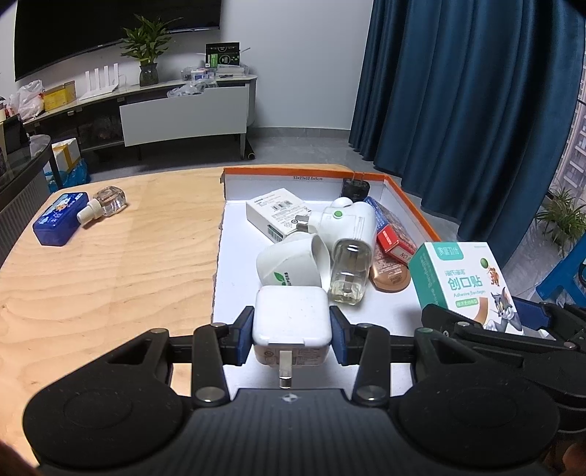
- Does the orange-edged white box seen at (x=407, y=205) appear closer to the camera than the white cap seen at (x=289, y=264) in this picture?
- no
- Between the bandage box seen at (x=462, y=282) and the spot seen at (x=291, y=319), which is further from where the shot was taken?
- the bandage box
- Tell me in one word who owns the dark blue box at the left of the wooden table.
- Unknown
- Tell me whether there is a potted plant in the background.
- Yes, there is
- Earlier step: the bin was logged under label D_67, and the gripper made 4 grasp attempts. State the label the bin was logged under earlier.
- Label D_67
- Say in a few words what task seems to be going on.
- Sorting items into a box
- What's the straight distance from the white plug-in diffuser seen at (x=348, y=223) over to the spot seen at (x=291, y=319)? Roughly is fine. Say it as you would aloud.
- one hundred thirty-one millimetres
- I'd like the distance from the camera to the wooden table seen at (x=110, y=264). Roughly is fine. Say it as you would aloud.
- two hundred fifty-four millimetres
